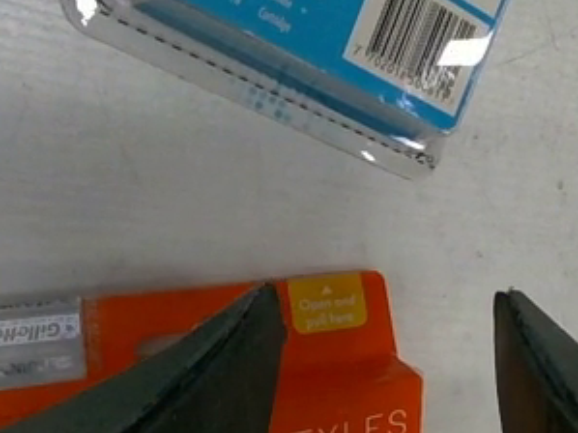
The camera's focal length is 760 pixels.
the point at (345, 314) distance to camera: 19.7 centimeters
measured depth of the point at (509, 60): 21.5 centimeters
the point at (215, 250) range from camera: 19.1 centimeters
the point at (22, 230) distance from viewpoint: 17.4 centimeters
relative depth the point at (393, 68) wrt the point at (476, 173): -4.0 centimeters
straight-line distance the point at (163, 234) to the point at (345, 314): 5.0 centimeters
